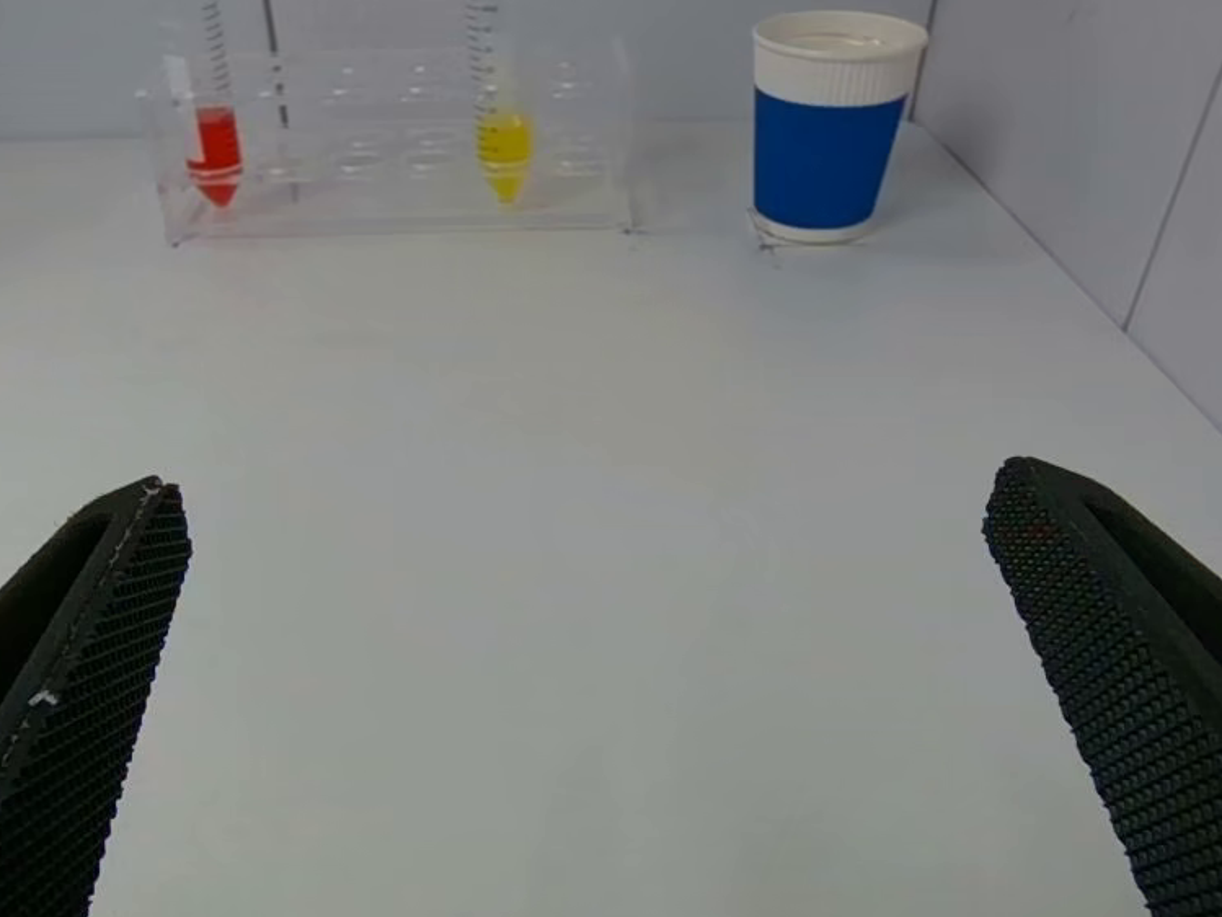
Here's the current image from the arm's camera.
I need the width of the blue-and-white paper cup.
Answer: 62 millimeters
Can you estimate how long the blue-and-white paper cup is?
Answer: 108 millimeters
